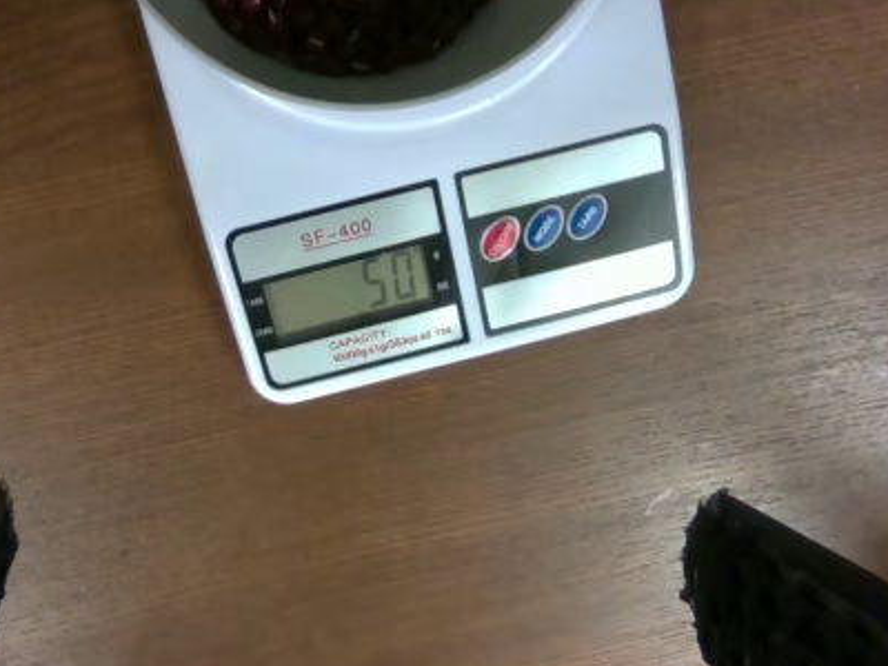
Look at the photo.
(1) Does the white scale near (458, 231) lie on the left-hand or right-hand side of the gripper? Answer in a sentence.
Solution: The lateral correction needed for the white scale is to the right.
(2) Give the along-axis distance from the fingertip plane to the white scale. Answer in a sentence.
Solution: The forward distance from the fingertips along the tool axis to the white scale is 14.1 centimetres.
(3) How far are the gripper fingertips from the display near (378, 283)? Answer in a sentence.
Solution: The display near (378, 283) sits 13.9 centimetres from the gripper's fingertips.
(4) Give the distance from the end effector fingertips to the red button. Answer in a sentence.
Solution: Measured at the fingertips, my distance to the red button is 15.0 centimetres.
